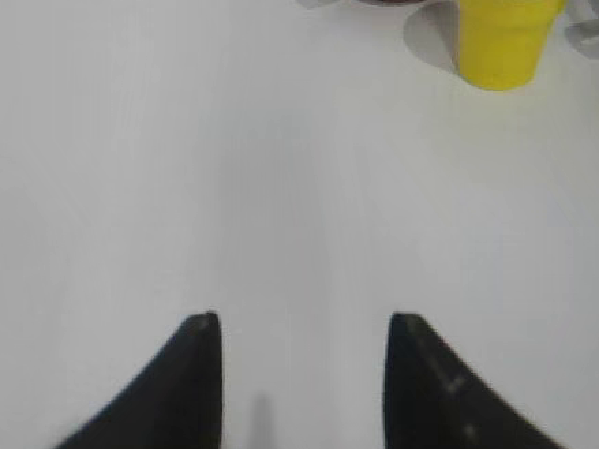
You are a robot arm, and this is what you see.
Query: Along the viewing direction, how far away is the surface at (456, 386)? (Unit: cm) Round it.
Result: 9 centimeters
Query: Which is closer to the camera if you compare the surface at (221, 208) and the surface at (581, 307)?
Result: the surface at (581, 307)
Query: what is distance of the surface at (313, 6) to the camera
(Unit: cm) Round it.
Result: 48 centimeters
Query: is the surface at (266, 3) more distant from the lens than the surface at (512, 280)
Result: yes
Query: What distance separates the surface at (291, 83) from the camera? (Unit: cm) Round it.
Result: 42 centimeters
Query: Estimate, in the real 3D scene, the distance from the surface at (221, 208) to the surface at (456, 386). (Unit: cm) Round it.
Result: 28 centimeters
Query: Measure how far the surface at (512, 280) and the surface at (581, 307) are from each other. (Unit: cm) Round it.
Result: 3 centimeters
